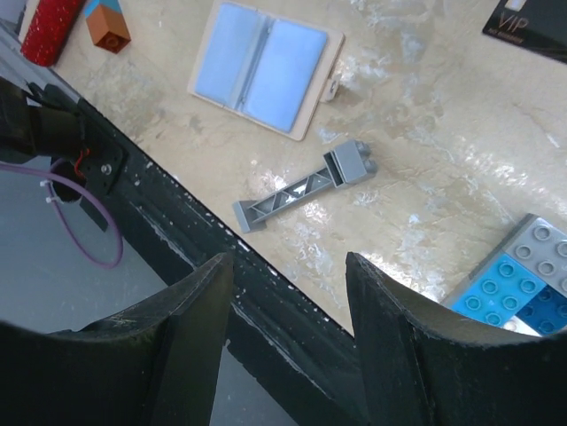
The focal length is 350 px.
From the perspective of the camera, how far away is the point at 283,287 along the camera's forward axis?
35.8 cm

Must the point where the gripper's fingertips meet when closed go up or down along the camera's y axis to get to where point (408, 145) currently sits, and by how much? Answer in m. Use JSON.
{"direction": "up", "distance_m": 0.079}

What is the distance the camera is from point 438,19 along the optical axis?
0.277 meters

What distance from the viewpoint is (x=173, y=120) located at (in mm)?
414

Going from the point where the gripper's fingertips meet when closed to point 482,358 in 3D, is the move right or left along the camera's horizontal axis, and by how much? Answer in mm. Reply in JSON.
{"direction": "right", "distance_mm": 27}

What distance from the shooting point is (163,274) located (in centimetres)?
42.7

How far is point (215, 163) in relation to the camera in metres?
0.389

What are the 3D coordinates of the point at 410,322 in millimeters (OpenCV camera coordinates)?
(26, 22, 74)

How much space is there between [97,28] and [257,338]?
411 millimetres

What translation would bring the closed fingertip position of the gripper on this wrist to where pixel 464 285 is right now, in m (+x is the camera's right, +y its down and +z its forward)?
(0.133, 0.033, 0.112)

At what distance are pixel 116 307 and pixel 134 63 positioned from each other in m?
0.322

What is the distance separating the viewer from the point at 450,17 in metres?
0.273

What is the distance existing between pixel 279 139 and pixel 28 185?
45.7 centimetres

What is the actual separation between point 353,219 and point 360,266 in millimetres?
203

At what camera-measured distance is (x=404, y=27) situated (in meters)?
0.289

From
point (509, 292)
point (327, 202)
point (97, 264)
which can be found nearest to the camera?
point (509, 292)

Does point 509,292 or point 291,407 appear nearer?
point 509,292

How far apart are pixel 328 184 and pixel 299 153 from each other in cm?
5.2

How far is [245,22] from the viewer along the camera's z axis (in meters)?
0.353

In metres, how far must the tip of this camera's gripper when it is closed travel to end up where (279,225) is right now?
0.208

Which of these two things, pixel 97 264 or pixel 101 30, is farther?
pixel 97 264

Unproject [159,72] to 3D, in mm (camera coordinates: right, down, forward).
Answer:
(-159, -176, 418)

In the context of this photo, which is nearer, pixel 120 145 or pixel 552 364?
pixel 552 364

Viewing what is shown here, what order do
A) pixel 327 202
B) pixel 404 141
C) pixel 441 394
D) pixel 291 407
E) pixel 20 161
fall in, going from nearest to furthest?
pixel 441 394
pixel 404 141
pixel 327 202
pixel 291 407
pixel 20 161

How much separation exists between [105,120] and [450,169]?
435mm

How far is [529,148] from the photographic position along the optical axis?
0.255 metres

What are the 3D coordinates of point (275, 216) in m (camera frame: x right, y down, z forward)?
(-0.016, -0.002, 0.359)
